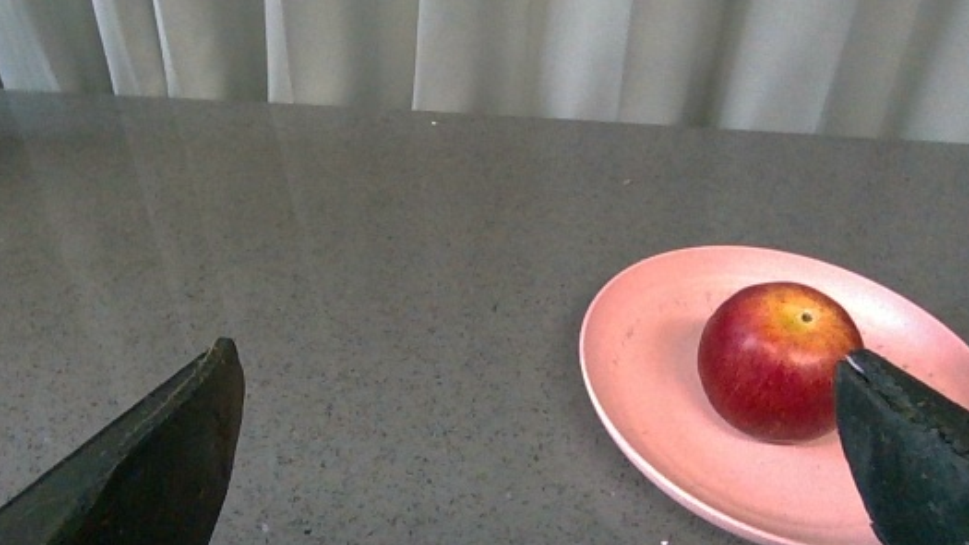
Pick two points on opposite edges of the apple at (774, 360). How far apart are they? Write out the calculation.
Physical size ≈ 8.0 cm
Endpoints: (749, 435), (801, 285)
Size in the image = √((801 - 749)² + (435 - 285)²) = 159 px
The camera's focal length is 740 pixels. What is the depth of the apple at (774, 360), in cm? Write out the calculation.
Distance from the camera = focal length · physical size / size in the image = 740 · 8.0 / 159 = 37.2 cm
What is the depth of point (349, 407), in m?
0.413
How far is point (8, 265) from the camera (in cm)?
53.1
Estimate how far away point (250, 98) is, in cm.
79.6
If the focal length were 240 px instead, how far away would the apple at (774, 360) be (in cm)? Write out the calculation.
Distance from the camera = focal length · physical size / size in the image = 240 · 8.0 / 159 = 12.1 cm
